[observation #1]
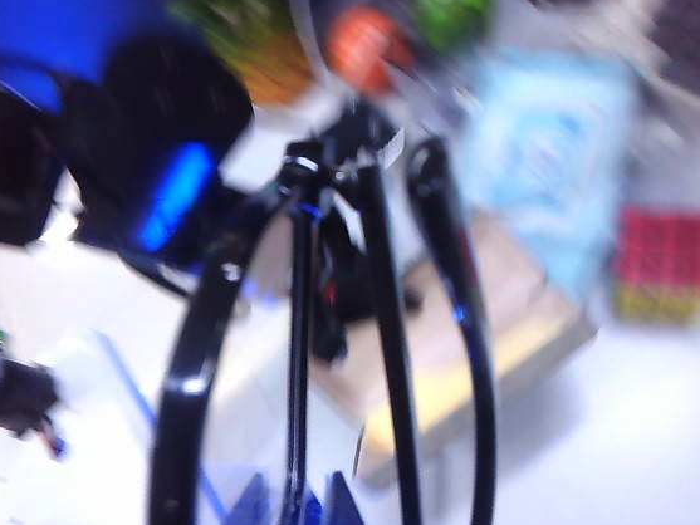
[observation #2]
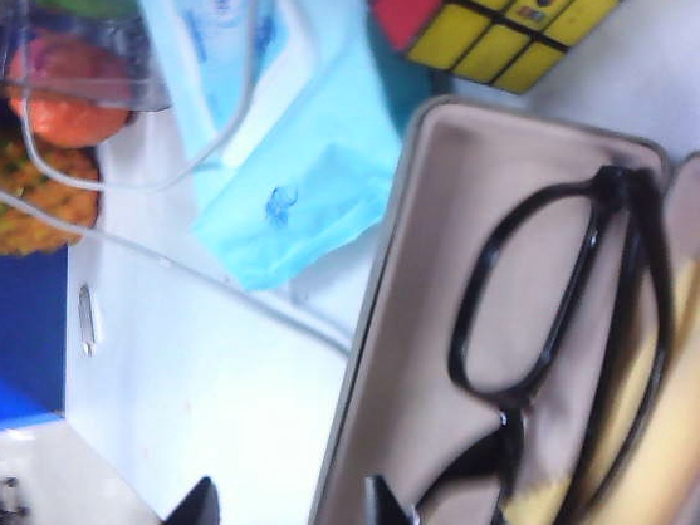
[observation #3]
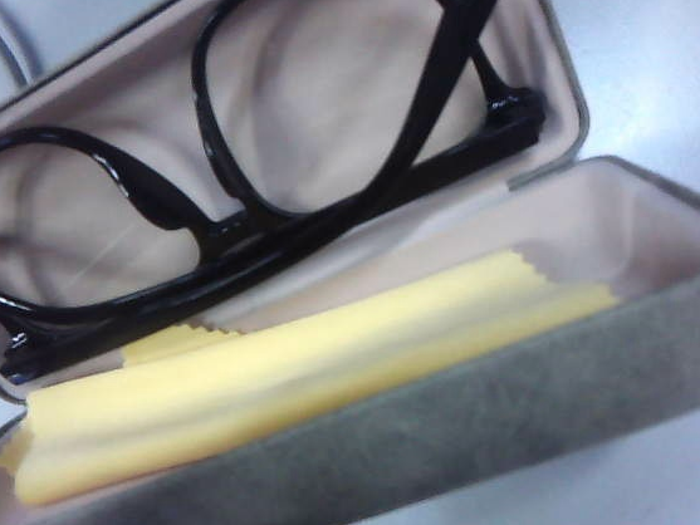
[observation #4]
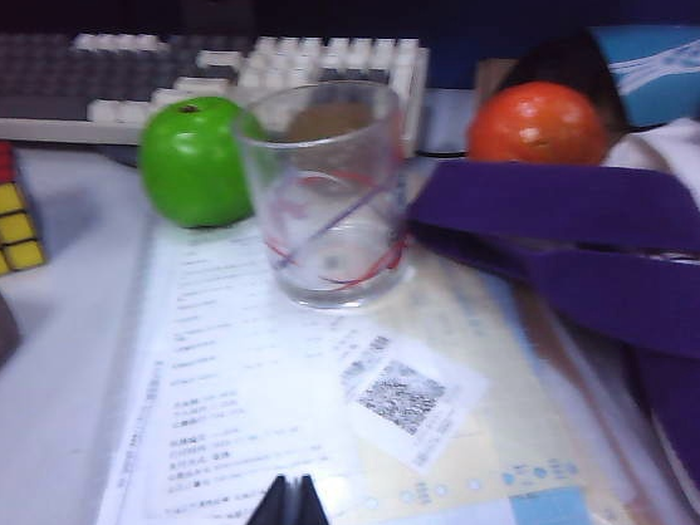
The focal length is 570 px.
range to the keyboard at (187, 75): 456 mm.
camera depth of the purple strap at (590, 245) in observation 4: 244 mm.
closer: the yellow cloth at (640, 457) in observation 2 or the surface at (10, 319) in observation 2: The yellow cloth at (640, 457) in observation 2.
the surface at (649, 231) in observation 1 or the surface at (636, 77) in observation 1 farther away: The surface at (636, 77) in observation 1.
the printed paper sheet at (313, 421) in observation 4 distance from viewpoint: 237 mm.
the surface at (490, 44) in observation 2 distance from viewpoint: 146 mm.
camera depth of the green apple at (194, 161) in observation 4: 322 mm.
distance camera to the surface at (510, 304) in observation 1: 341 mm.
